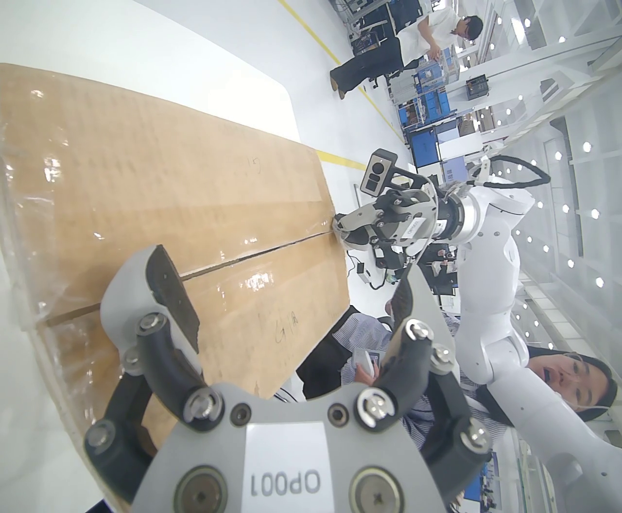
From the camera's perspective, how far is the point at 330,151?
8.225ft

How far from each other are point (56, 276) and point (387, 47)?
11.082 ft

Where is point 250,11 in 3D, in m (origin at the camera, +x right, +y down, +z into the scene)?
(-0.339, -1.800, 1.616)

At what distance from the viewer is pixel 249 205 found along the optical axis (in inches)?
7.49

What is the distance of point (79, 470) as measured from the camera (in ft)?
0.656

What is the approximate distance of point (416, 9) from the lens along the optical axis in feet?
12.405

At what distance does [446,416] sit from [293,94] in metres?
2.410

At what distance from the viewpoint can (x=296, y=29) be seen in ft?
7.301

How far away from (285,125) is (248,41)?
1.543m

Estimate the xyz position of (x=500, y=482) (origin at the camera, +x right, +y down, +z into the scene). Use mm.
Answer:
(3711, 4153, 3662)

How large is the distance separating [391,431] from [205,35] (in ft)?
5.968

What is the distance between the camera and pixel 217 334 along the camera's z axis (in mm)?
155

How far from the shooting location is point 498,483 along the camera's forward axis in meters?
3.674

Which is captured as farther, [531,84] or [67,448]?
[531,84]

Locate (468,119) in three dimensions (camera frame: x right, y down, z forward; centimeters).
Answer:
(480.8, -371.7, 616.1)

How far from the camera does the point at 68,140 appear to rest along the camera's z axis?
3.90 inches

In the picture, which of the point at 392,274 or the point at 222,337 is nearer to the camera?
the point at 222,337

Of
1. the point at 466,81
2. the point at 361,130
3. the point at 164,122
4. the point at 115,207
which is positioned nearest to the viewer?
the point at 115,207

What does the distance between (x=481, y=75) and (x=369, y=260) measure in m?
6.724

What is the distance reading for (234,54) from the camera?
1.431 metres

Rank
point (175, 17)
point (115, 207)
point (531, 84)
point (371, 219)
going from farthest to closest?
point (531, 84)
point (175, 17)
point (371, 219)
point (115, 207)

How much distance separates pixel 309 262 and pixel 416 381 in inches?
7.96
